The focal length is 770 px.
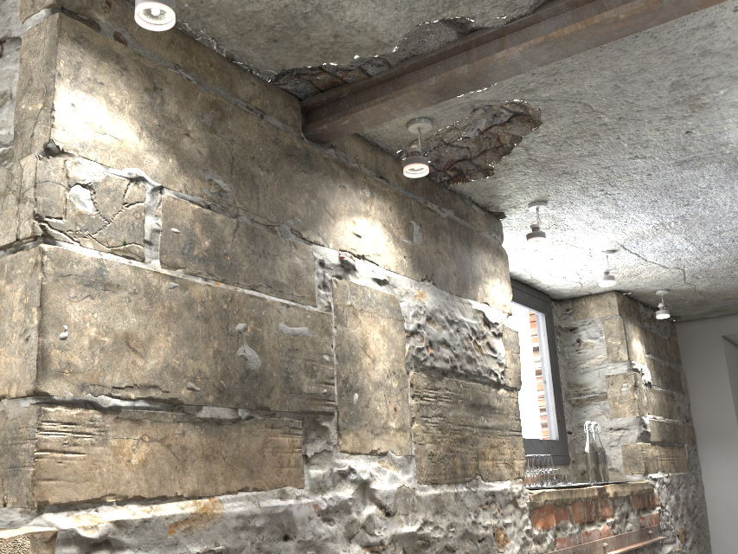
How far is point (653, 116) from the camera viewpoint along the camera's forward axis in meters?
2.33

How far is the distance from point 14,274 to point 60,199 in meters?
0.16

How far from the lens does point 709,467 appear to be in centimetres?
527

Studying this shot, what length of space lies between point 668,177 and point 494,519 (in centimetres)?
138

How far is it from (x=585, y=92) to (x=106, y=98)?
1.31 meters

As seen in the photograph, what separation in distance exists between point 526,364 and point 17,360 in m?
3.16

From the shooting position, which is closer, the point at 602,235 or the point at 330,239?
the point at 330,239

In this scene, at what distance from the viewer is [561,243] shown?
355 cm

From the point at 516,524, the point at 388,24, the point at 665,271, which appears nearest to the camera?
the point at 388,24

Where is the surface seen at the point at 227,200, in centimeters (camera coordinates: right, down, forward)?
(-33, -18, 178)

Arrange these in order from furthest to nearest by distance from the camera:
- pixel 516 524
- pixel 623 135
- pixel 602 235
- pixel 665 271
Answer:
pixel 665 271
pixel 602 235
pixel 516 524
pixel 623 135

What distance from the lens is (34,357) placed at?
1.30 metres

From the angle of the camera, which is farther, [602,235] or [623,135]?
[602,235]

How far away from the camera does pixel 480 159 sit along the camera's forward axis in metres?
2.60

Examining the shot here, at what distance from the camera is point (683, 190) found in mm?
2963

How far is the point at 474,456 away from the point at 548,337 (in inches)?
77.5

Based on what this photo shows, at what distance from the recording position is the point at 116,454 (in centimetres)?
139

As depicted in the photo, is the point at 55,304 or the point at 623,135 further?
the point at 623,135

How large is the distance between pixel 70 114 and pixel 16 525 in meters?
0.74

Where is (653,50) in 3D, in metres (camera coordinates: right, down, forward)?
(0.73, -0.58, 1.97)

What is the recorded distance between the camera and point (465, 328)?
2.64m

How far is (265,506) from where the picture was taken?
167cm

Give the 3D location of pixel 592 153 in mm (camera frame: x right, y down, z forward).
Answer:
(747, -413, 2577)
